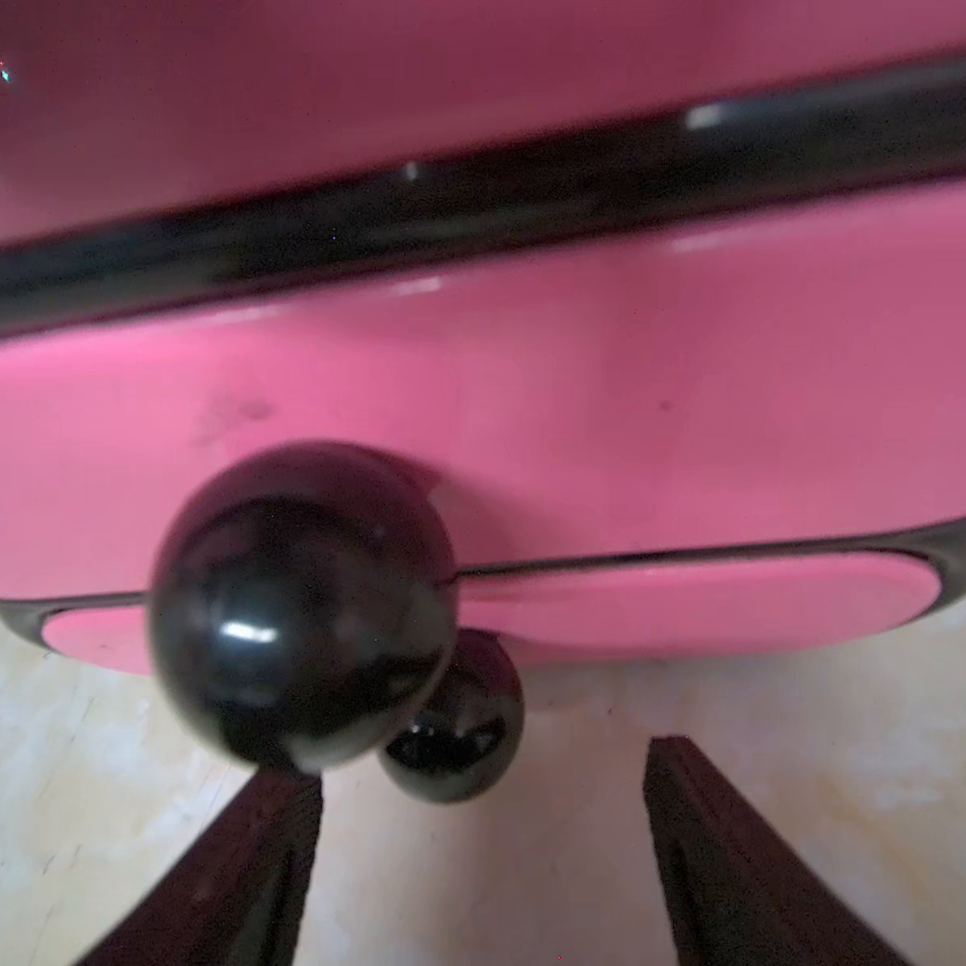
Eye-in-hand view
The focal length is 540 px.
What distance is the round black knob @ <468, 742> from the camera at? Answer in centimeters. It's 10 cm away.
